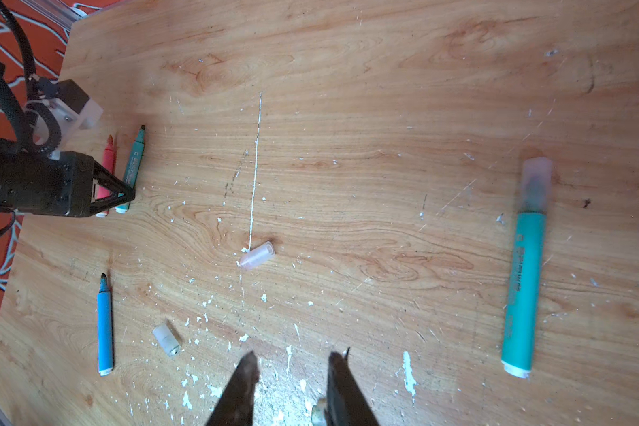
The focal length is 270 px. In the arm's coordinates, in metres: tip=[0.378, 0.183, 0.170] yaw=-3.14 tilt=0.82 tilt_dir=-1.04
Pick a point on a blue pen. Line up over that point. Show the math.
Blue pen: pixel (103, 297)
Where the gripper would land: (374, 314)
Offset right in the image ~ -0.360 m
Offset up in the image ~ 0.004 m
Image right, in the arm's axes = (cos(yaw), sin(yaw)) = (cos(-3.14), sin(-3.14)) = (-1.000, -0.002)
Image up, in the arm's axes = (-sin(yaw), cos(yaw)) = (0.002, -1.000)
Move = offset right * image right + offset up * image up = -0.360 * (-1.000, -0.002) + 0.004 * (0.002, -1.000) = (0.360, -0.003) m
New position = tip + move = (0.378, 0.183) + (0.360, -0.003) = (0.738, 0.180) m
Distance to move = sqrt(0.360**2 + (-0.003)**2) = 0.360 m
Lined up to begin with (within 0.02 m)? 0.360 >= 0.02, so no
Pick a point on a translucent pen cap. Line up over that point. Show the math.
Translucent pen cap: pixel (535, 173)
Where the gripper would land: (374, 314)
Offset right in the image ~ 0.113 m
Offset up in the image ~ 0.091 m
Image right, in the arm's axes = (cos(yaw), sin(yaw)) = (cos(-3.14), sin(-3.14)) = (-1.000, -0.002)
Image up, in the arm's axes = (-sin(yaw), cos(yaw)) = (0.002, -1.000)
Move = offset right * image right + offset up * image up = 0.113 * (-1.000, -0.002) + 0.091 * (0.002, -1.000) = (-0.113, -0.091) m
New position = tip + move = (0.378, 0.183) + (-0.113, -0.091) = (0.265, 0.092) m
Distance to move = sqrt((-0.113)**2 + (-0.091)**2) = 0.145 m
Lined up to begin with (within 0.02 m)? 0.145 >= 0.02, so no
